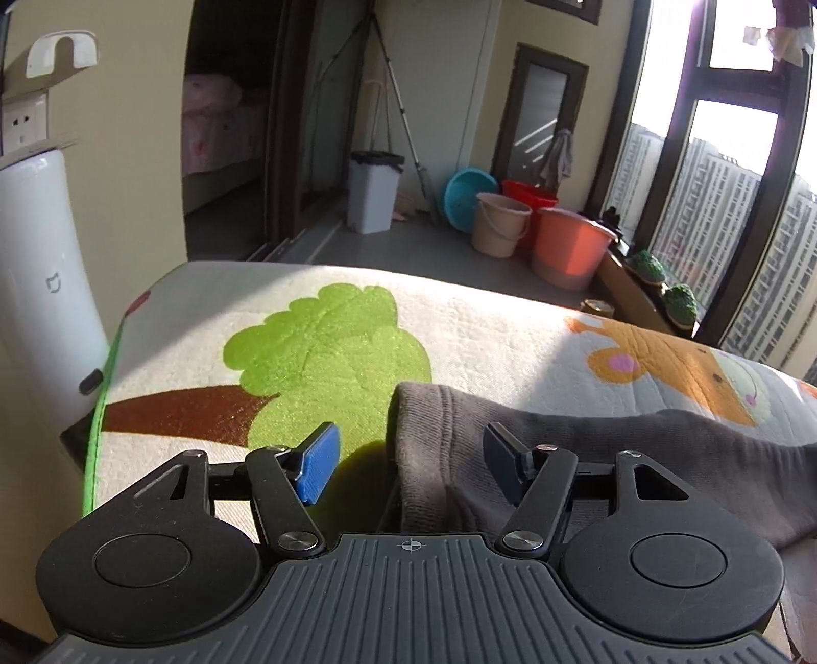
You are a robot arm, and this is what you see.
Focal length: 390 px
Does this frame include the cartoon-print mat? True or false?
true
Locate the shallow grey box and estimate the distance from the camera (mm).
shallow grey box not visible
